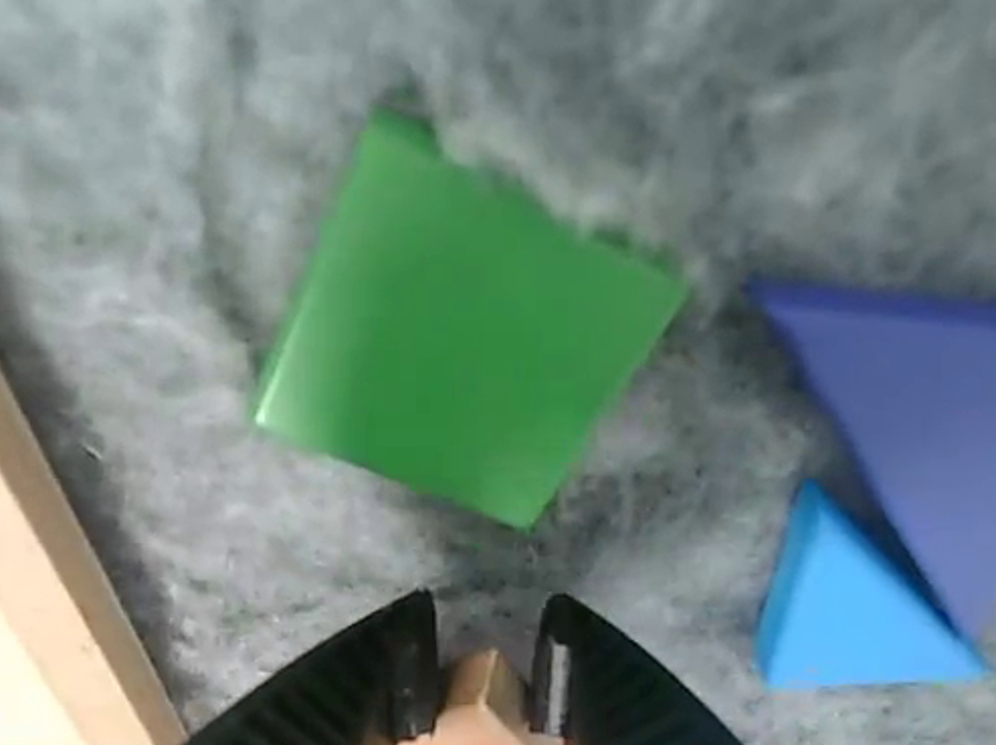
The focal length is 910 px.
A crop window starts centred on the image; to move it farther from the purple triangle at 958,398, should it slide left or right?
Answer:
left
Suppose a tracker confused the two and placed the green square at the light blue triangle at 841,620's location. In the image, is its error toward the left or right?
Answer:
right
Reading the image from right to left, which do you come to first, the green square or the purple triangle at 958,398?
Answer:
the purple triangle
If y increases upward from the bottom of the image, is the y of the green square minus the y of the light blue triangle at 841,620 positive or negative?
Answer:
positive
